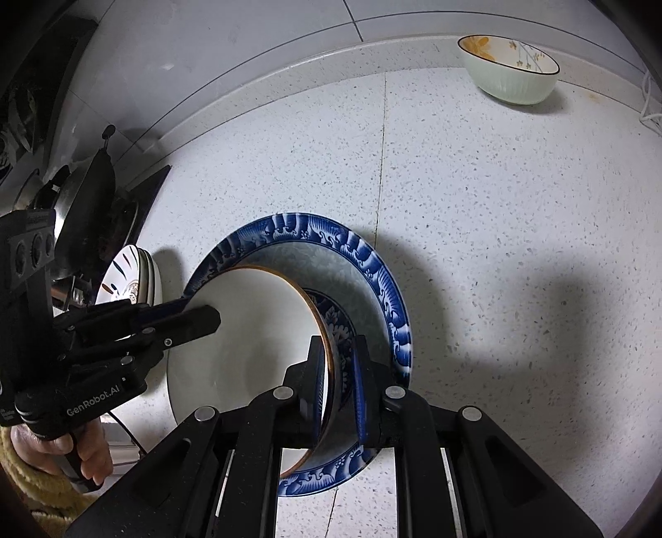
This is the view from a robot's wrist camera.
**Question:** What is the distance between the camera and the spot at column 317, row 178, in millimeters?
**Answer:** 219 mm.

**Question:** How far does the spot at column 530, row 289 lie from the point of view of this shot, in millimeters?
**Answer:** 126 mm.

**Question:** How much more distant than the spot at column 206, row 289 is the spot at column 387, row 99, in millimeters?
**Answer:** 93 mm.

